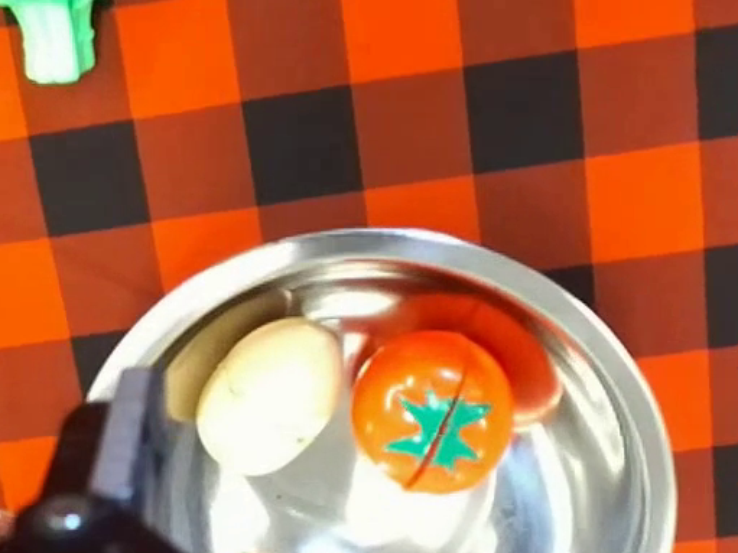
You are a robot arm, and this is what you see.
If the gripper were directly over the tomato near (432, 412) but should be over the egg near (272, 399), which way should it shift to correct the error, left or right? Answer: Left.
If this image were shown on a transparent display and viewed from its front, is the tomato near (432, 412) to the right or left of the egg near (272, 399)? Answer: Right.
